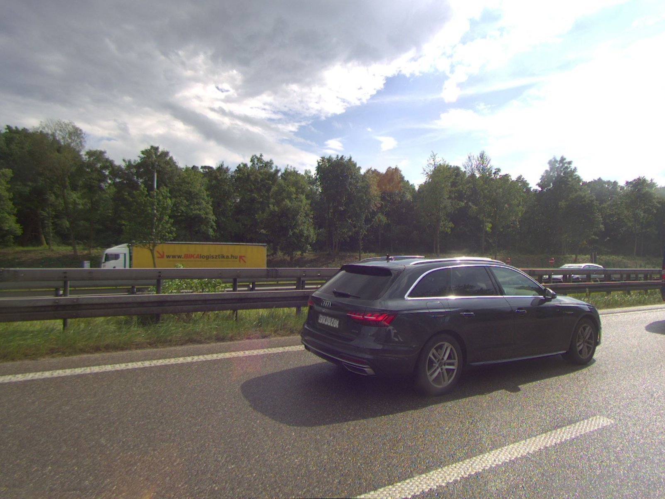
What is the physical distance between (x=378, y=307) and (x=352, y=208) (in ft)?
179

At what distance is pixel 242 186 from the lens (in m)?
60.6

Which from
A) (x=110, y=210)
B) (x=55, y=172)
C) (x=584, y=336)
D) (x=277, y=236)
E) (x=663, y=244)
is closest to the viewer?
(x=584, y=336)

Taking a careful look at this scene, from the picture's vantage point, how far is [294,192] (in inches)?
2150

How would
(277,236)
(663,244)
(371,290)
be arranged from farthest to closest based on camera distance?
(277,236), (663,244), (371,290)

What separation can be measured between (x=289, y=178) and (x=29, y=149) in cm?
3378

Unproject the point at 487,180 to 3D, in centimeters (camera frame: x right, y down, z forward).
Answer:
(2441, -1046, 6443)

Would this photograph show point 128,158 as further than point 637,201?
No

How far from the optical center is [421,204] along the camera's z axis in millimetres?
64363

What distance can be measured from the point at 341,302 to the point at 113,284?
264 inches

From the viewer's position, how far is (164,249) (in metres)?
42.8

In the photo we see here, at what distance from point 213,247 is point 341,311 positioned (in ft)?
138

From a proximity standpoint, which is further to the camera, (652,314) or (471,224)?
(471,224)

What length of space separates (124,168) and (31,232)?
30.7 metres

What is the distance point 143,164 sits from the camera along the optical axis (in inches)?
2152

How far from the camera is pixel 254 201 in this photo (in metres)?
58.6

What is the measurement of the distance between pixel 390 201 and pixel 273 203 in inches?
1256

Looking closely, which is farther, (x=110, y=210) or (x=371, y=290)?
(x=110, y=210)

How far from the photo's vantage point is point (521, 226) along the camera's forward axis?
255 ft

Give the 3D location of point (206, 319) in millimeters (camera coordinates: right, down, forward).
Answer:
(-2142, 1152, 6984)

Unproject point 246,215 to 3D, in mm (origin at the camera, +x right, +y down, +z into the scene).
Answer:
(-12375, -4683, 59036)

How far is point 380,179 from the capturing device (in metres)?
76.6

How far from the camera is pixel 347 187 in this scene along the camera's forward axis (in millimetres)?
60689
